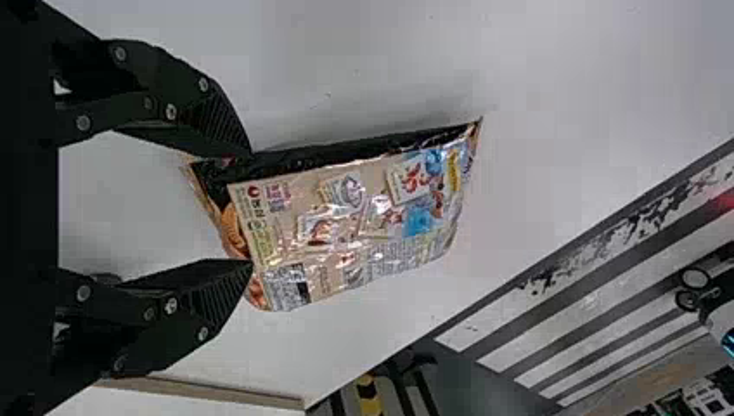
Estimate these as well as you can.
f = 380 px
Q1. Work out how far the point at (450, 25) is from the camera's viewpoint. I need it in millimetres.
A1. The point at (450, 25) is at a depth of 253mm.

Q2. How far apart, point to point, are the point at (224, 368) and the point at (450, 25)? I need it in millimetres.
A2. Measured point to point, the point at (224, 368) and the point at (450, 25) are 441mm apart.

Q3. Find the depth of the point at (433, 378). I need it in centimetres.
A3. The estimated depth of the point at (433, 378) from the camera is 286.0cm.

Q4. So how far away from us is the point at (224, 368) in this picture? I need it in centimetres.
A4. Relative to the camera, the point at (224, 368) sits at a depth of 45.1cm.

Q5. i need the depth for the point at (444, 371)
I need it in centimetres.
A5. The point at (444, 371) is at a depth of 283.2cm.

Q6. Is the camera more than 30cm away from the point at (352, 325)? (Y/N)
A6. Y

